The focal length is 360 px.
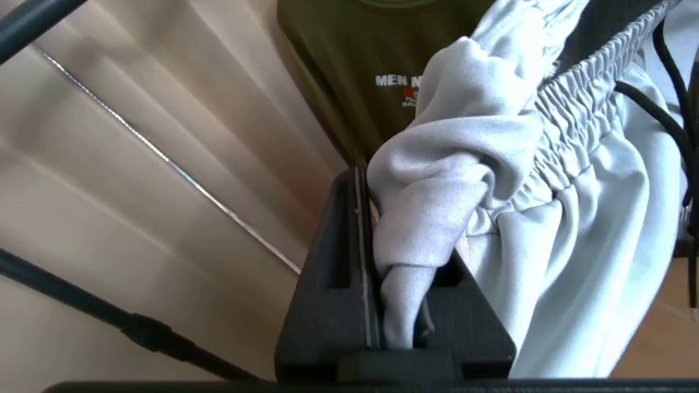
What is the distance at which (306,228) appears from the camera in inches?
30.70

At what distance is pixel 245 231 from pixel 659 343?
1013 millimetres

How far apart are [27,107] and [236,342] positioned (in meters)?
0.566

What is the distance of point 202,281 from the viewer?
2.282 feet

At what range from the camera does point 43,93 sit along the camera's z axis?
50.2 centimetres

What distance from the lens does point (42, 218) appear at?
1.797 ft

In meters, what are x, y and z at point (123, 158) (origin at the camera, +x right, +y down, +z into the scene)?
(-0.354, -0.064, 0.572)

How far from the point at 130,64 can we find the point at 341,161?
1.355ft

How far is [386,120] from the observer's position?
0.766 metres

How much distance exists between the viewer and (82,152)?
543 mm

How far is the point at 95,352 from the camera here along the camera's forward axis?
631 millimetres

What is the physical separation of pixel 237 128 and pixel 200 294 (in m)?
0.336

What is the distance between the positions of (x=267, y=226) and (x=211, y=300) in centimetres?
18.6

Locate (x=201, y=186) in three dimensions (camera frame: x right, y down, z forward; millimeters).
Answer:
(-256, -22, 642)

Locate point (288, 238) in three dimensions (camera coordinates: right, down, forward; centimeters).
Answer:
(-11.7, 8.5, 76.3)

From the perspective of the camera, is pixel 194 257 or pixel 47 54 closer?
pixel 47 54

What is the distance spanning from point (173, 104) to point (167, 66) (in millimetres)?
57

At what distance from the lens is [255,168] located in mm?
673

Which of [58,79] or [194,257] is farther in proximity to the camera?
[194,257]

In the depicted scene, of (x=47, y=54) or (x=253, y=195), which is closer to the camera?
(x=47, y=54)

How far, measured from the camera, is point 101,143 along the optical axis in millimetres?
551
